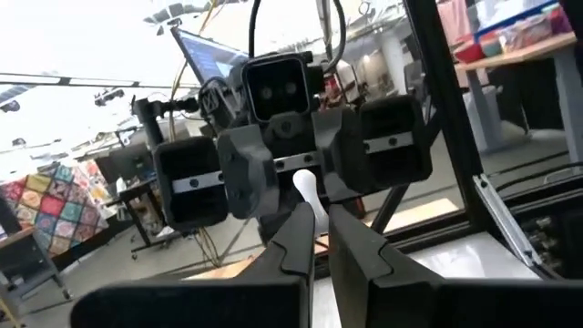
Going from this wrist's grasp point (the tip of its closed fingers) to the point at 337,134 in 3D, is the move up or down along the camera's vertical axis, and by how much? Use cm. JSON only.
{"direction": "up", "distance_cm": 3.8}

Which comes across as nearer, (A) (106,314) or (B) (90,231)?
(A) (106,314)

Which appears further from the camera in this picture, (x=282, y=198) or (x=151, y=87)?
(x=151, y=87)

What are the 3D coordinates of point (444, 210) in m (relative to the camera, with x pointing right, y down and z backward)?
(0.318, 0.091, -0.618)

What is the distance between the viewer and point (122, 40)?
11.449ft

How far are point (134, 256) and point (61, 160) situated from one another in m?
2.13

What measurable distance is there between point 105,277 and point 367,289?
4.67 m

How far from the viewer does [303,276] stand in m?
0.06

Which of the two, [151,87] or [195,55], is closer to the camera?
[195,55]

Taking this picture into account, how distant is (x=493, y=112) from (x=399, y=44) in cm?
215.4

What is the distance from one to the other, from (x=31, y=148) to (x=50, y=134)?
0.32 m

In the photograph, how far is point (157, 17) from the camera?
3499 mm

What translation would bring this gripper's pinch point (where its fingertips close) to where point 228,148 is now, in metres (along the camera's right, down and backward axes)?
(-0.052, -0.030, -0.077)

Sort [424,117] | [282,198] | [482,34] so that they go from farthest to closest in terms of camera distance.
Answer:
[482,34], [424,117], [282,198]

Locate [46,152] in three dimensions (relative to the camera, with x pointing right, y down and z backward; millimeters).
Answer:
(-3902, -221, -4603)

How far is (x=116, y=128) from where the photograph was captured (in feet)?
15.63

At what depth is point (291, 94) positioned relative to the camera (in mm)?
223

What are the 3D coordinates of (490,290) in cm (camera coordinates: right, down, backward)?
(2.4, 1.5, -3.5)

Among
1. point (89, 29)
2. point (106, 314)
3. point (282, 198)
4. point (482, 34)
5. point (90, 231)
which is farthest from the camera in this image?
point (90, 231)

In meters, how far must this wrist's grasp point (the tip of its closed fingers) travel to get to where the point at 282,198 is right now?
0.10

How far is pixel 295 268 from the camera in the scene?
6.2 centimetres

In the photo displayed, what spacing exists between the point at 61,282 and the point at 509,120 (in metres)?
5.54

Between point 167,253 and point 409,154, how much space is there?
13.370ft

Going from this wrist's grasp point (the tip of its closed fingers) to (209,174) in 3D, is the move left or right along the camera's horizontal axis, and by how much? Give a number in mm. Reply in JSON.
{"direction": "left", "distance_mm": 68}

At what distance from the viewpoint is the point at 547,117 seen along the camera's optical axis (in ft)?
8.26

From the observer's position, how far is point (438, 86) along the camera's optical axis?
464 millimetres

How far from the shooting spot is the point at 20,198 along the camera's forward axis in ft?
14.67
